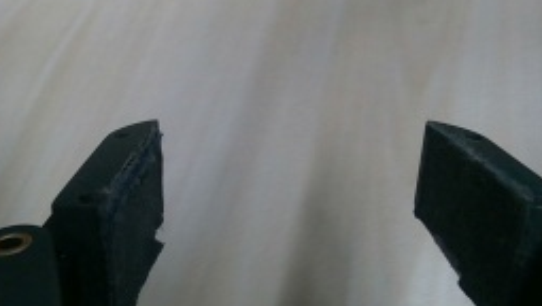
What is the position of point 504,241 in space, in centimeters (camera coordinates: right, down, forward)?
(3.8, 1.4, 7.8)

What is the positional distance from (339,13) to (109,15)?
110 mm

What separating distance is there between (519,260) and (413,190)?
0.316 ft

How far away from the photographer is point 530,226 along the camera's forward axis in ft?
0.237

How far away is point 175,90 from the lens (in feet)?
0.636

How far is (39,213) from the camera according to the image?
0.550ft

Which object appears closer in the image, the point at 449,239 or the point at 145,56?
the point at 449,239

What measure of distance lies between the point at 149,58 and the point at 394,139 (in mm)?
111

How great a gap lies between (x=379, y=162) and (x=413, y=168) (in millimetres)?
12

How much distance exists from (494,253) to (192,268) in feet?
0.337

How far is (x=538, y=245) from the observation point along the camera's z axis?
0.239 ft

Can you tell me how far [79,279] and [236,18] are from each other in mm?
164

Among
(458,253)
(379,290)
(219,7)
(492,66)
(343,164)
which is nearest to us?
(458,253)

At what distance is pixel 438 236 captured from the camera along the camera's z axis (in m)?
0.099

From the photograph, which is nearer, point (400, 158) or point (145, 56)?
point (400, 158)

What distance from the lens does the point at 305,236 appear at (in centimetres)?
16.2

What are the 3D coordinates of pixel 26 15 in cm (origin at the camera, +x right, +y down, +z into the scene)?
(-12.1, -6.8, 21.8)

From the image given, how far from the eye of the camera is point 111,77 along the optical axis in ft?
0.649

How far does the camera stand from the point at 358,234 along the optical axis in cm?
16.2

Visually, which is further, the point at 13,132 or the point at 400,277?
the point at 13,132

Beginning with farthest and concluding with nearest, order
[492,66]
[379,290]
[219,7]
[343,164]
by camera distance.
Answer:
1. [219,7]
2. [492,66]
3. [343,164]
4. [379,290]

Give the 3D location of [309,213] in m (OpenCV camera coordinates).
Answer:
(0.013, 0.021, 0.166)

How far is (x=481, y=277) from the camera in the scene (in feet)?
0.276
